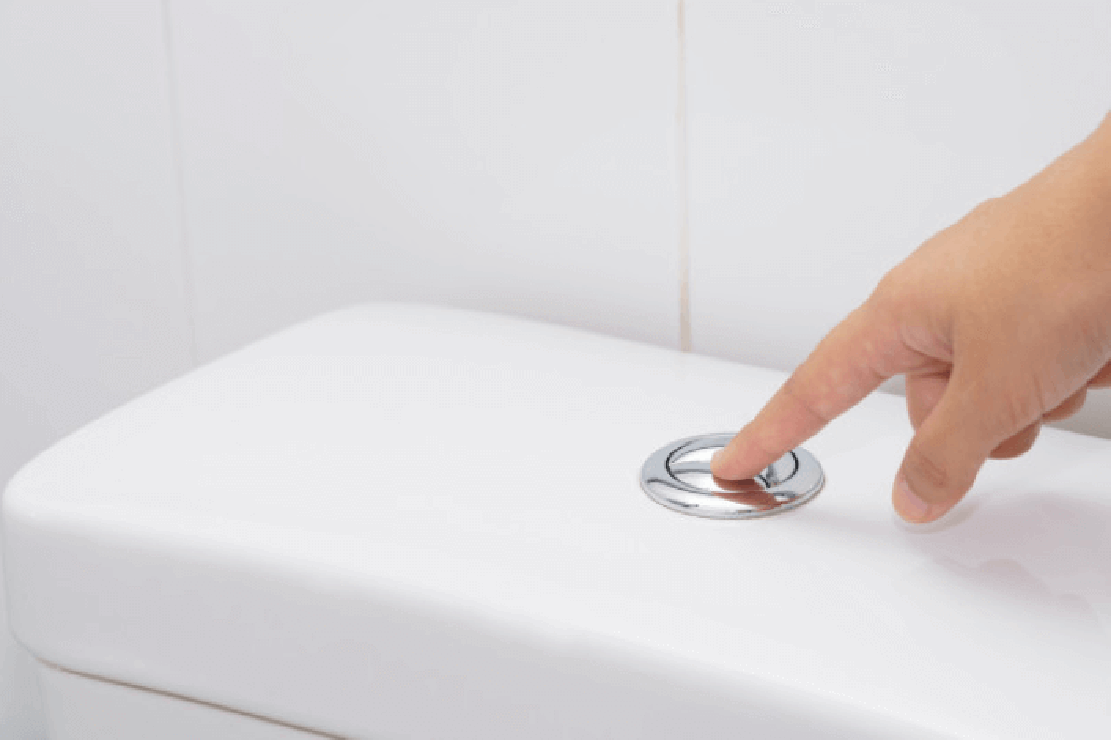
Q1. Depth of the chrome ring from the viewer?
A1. 75 cm

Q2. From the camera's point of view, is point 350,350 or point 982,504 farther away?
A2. Point 350,350

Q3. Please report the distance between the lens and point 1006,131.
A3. 80 cm

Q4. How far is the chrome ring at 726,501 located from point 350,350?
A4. 20 cm

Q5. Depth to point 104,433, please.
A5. 80 cm

